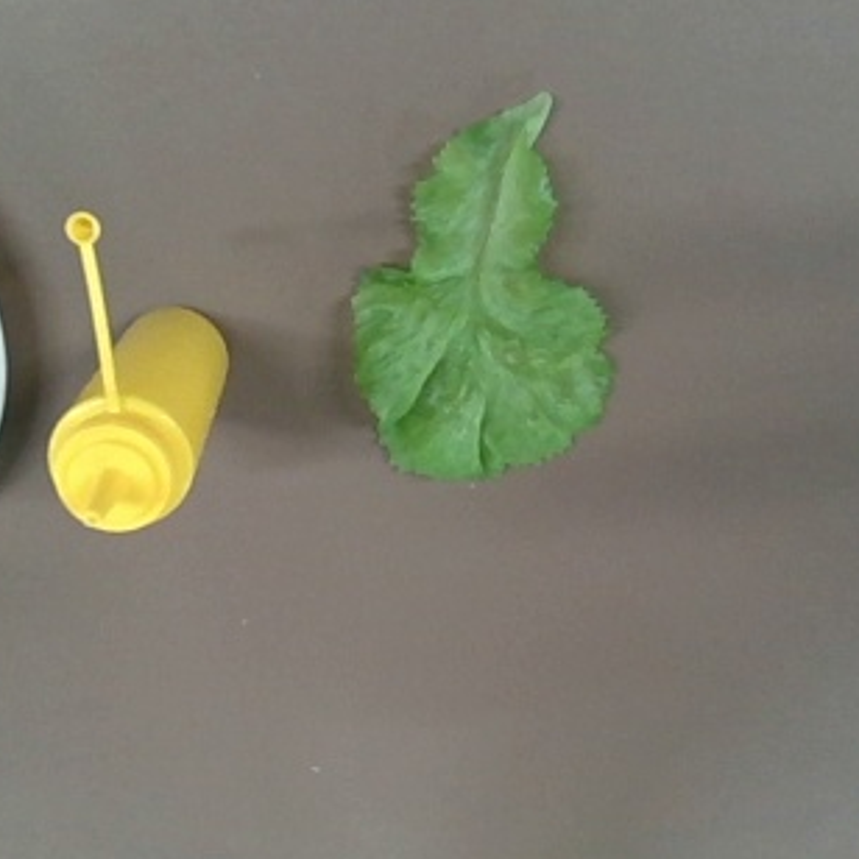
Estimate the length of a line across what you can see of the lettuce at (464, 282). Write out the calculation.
Actual size ≈ 14.3 cm
Edge pixels: (433, 156), (510, 468)
Apparent size = √((510 - 433)² + (468 - 156)²) = 321 px
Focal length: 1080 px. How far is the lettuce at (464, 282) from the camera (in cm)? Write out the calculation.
Distance = focal length × actual size / apparent size = 1080 × 14.3 / 321 = 48.1 cm
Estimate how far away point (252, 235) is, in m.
0.467
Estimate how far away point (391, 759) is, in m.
0.578
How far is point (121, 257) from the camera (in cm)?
46.9
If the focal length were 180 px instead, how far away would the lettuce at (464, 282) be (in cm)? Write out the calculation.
Distance = focal length × actual size / apparent size = 180 × 14.3 / 321 = 8.0 cm
